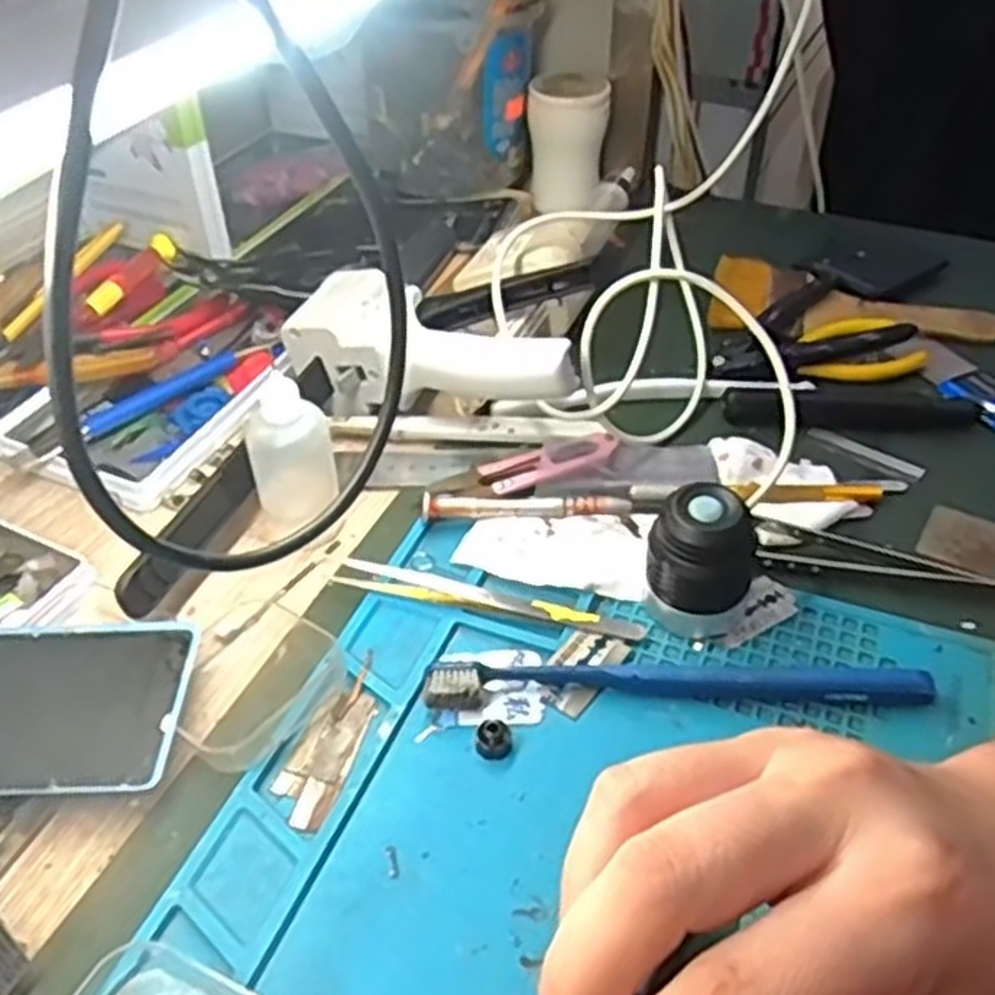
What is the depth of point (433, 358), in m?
0.437
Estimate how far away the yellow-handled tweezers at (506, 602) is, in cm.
38.8
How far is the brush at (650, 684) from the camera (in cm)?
35.5
